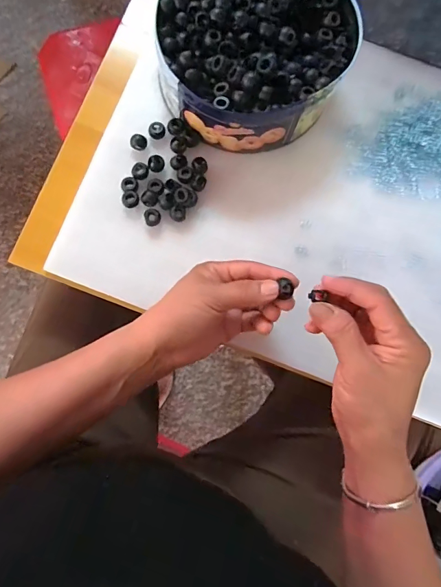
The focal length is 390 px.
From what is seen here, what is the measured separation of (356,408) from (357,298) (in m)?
0.077

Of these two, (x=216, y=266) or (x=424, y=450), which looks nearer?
(x=216, y=266)

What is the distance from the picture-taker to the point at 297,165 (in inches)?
16.25

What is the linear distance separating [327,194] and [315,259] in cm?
7.0

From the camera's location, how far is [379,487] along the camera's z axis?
0.296 m

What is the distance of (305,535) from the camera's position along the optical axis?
381 mm

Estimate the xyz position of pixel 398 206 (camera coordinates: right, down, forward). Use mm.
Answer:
(190, -94, 421)

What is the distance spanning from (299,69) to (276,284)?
20.9 centimetres

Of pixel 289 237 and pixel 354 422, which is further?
pixel 289 237

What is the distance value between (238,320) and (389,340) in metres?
0.126

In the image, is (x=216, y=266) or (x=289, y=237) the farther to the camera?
(x=289, y=237)

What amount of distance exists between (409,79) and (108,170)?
347 mm

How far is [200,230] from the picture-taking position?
39.8 cm

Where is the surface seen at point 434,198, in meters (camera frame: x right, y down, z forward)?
(0.229, -0.103, 0.424)

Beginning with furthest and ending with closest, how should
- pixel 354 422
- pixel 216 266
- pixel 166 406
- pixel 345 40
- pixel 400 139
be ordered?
pixel 166 406
pixel 400 139
pixel 345 40
pixel 216 266
pixel 354 422

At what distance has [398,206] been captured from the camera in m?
0.421

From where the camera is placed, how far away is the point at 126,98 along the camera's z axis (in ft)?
1.332

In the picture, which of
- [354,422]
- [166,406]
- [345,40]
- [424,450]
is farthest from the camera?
[166,406]

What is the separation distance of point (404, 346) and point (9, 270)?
85.4cm

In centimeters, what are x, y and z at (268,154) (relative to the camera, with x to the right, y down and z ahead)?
(5.1, -15.1, 41.2)

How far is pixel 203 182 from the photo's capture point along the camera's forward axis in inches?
15.33

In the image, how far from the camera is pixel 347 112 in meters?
0.422

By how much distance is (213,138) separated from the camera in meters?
0.389
